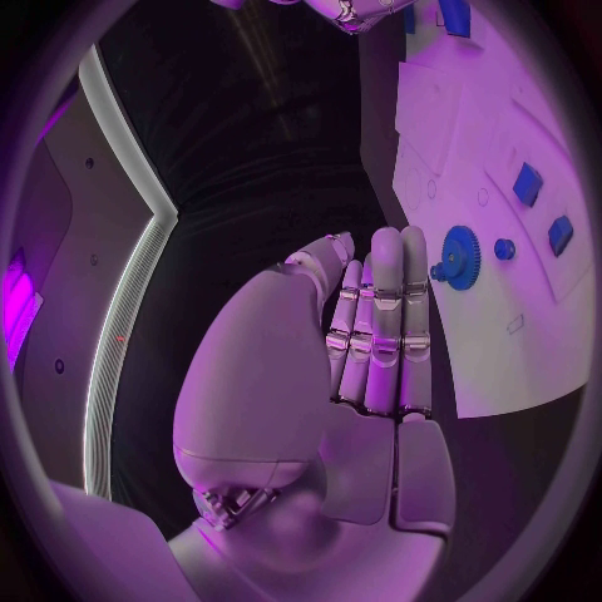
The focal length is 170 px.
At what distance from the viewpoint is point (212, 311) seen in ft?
2.626

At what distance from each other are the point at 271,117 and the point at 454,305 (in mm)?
1314

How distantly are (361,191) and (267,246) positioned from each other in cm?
55.9

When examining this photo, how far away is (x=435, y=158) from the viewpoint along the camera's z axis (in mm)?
147

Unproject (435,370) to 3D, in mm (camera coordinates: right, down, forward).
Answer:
(218, 92, 219)

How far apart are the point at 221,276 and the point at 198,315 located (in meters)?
0.215

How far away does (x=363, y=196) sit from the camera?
0.792 metres

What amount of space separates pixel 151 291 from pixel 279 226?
48.68 inches

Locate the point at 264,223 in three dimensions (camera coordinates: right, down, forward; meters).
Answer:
(-0.231, -0.360, 0.928)

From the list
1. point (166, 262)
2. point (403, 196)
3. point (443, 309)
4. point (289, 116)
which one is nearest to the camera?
point (443, 309)

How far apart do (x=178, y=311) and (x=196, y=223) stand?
72.5 centimetres

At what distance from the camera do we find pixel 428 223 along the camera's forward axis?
213 millimetres

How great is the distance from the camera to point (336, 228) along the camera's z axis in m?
0.756

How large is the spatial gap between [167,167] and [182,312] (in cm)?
137.5

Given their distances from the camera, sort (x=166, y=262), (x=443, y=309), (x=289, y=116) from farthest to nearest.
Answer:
(x=166, y=262)
(x=289, y=116)
(x=443, y=309)

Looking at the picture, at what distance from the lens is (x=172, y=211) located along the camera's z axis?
4.629 ft

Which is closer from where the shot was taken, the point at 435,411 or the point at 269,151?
the point at 435,411

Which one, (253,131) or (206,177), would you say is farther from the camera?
(206,177)

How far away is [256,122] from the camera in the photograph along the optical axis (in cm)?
91.9

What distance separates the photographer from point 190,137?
1.008m

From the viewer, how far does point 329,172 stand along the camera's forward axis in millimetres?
898

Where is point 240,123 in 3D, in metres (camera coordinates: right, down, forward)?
(-0.471, -1.056, 0.936)

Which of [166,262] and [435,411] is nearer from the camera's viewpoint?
[435,411]
